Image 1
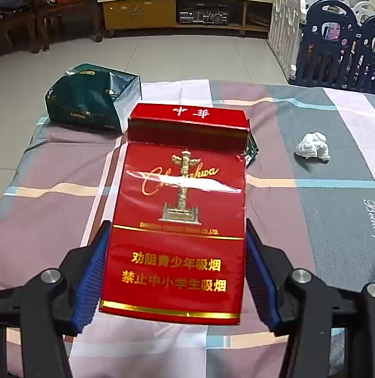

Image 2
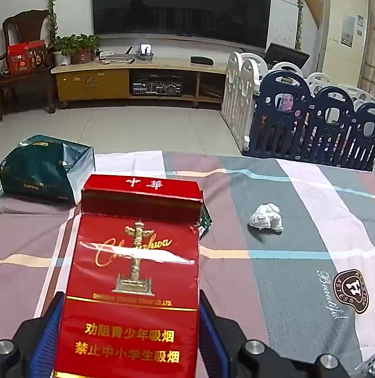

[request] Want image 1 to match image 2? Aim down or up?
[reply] up
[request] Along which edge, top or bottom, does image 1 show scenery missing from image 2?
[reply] bottom
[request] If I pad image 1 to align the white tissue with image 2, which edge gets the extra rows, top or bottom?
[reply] top
